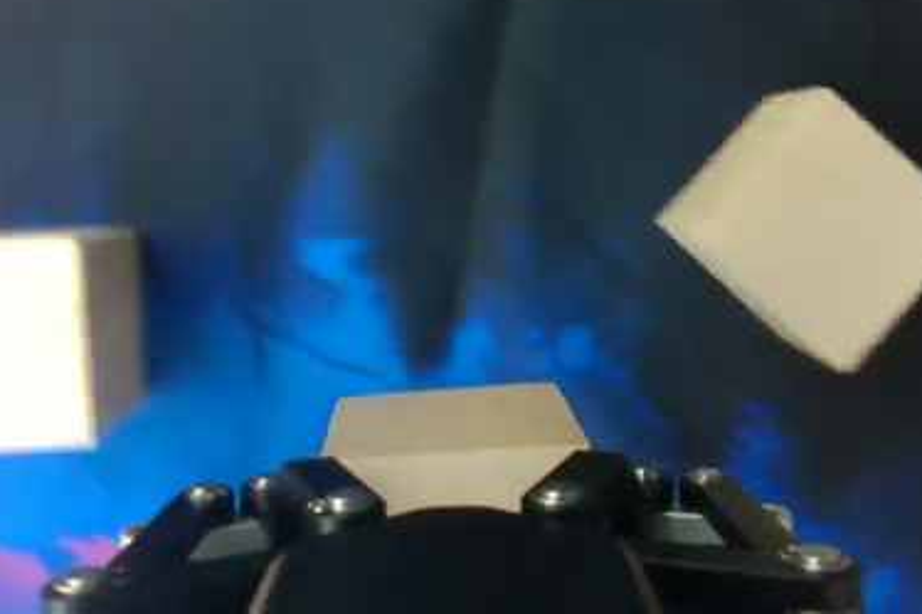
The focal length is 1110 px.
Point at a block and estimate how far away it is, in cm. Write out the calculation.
Pixel: (807, 215)
Edges: (747, 304), (890, 144)
Size in the image = sqrt((890 - 747)**2 + (304 - 144)**2) = 215 px
Real size ~ 6.2 cm
Distance from the camera = focal length * real size / size in the image = 1110 * 6.2 / 215 = 32.0 cm
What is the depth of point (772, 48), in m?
0.382
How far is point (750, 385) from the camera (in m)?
0.382
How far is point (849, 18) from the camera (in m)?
0.382
